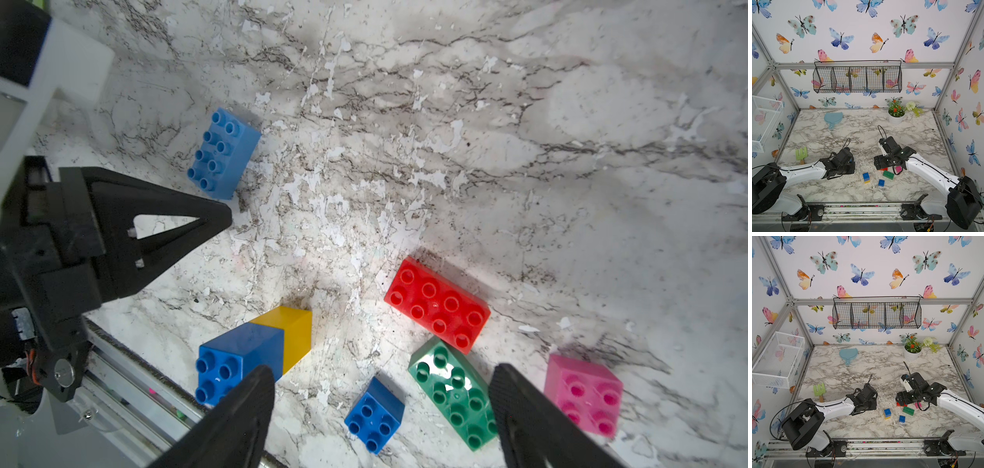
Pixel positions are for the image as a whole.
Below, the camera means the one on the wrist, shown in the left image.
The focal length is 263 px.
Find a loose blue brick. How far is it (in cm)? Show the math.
Position in the image: (374, 414)
Edges: (357, 403), (394, 431)
Apparent size = sqrt((394 - 357)^2 + (431 - 403)^2) = 46 px
True size ≈ 3.1 cm
Distance = focal length * true size / apparent size = 263 * 3.1 / 46 = 17.7 cm
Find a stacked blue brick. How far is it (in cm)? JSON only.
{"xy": [239, 361], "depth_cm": 14.7}
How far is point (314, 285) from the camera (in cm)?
21.9
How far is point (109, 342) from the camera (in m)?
0.286
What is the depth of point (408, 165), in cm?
19.4
